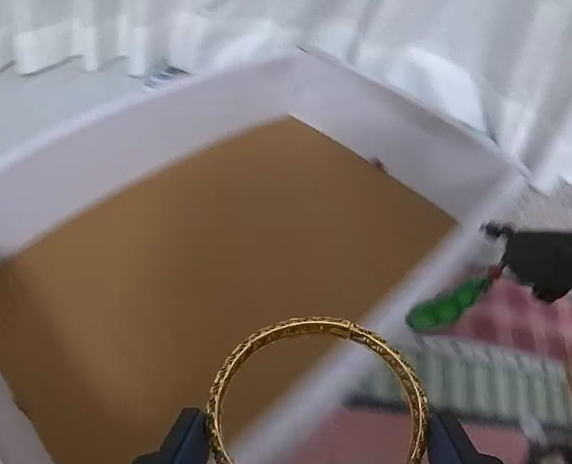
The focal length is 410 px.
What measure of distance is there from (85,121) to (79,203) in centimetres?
8.4

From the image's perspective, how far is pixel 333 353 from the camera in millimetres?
297

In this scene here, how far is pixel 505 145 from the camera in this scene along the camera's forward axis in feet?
1.87

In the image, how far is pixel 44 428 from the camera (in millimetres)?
227

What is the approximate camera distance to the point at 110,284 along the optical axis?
0.32m

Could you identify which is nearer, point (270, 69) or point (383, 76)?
point (270, 69)

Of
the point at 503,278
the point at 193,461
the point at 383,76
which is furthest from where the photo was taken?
the point at 383,76

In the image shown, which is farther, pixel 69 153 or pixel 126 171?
pixel 126 171

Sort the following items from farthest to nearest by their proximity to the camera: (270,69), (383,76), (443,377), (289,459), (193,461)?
1. (383,76)
2. (270,69)
3. (443,377)
4. (289,459)
5. (193,461)

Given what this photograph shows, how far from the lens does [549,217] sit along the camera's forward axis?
1.585 feet

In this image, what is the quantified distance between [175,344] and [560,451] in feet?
1.09

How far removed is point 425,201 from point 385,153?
7.2cm

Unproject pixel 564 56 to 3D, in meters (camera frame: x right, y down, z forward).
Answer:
(0.382, -0.277, 0.451)

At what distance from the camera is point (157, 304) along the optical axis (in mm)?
311

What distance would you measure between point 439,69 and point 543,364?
0.47 metres

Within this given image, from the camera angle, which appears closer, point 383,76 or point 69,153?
point 69,153

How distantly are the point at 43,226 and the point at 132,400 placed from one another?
197 mm

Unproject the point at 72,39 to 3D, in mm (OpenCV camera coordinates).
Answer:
(-395, -378, 634)

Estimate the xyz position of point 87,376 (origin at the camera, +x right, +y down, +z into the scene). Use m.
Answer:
(-0.147, 0.098, 0.260)

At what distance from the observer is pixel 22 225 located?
32.1 cm

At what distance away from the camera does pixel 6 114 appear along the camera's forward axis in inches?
21.21

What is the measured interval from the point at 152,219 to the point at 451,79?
494mm

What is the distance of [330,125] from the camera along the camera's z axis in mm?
507
